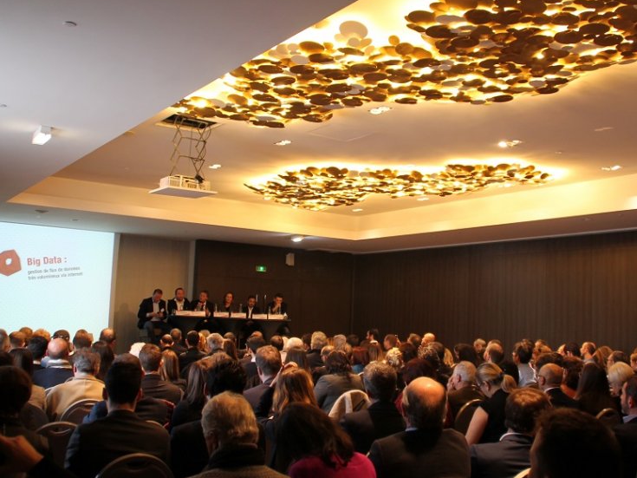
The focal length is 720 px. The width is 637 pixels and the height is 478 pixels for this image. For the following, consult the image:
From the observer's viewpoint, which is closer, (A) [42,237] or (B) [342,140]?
(B) [342,140]

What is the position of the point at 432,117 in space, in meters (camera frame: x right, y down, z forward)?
(1.39, -1.49, 8.75)

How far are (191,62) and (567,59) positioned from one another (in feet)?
11.0

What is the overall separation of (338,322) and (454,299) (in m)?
3.97

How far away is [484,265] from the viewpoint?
1657 cm

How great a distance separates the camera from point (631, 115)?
831 cm

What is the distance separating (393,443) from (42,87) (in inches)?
186

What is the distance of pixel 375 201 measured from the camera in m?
15.1

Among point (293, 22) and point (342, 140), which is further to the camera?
point (342, 140)

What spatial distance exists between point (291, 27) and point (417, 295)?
13928mm

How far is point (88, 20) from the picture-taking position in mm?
4906

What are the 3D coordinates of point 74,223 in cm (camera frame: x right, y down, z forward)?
(-529, -34, 1604)

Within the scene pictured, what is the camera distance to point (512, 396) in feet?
11.7

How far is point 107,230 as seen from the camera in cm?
1713

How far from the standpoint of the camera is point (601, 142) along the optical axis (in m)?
9.55

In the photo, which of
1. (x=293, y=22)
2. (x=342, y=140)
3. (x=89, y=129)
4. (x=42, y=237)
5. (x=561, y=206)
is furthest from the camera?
(x=42, y=237)

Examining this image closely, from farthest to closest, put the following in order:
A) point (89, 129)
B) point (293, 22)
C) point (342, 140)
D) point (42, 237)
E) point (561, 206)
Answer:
point (42, 237) → point (561, 206) → point (342, 140) → point (89, 129) → point (293, 22)

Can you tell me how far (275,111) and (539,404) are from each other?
17.8 ft

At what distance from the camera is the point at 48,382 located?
6.42 m

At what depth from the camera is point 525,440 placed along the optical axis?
11.5ft

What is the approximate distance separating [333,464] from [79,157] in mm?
6970

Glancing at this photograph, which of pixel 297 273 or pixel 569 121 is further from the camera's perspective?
pixel 297 273

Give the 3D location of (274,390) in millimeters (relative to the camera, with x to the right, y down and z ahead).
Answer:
(-296, 1024, 4906)
